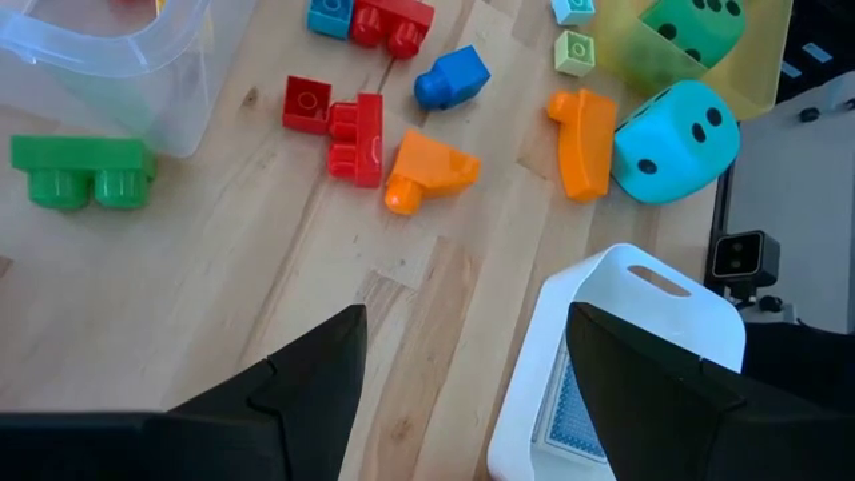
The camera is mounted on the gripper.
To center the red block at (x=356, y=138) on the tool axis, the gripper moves 67 mm left and 20 mm up.
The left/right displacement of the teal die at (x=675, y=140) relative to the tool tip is 188 mm right.
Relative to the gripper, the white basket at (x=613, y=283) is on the right.
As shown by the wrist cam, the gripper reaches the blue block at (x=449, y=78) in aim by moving up.
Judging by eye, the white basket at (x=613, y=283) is 354 mm from the camera.
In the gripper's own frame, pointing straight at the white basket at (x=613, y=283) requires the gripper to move down.
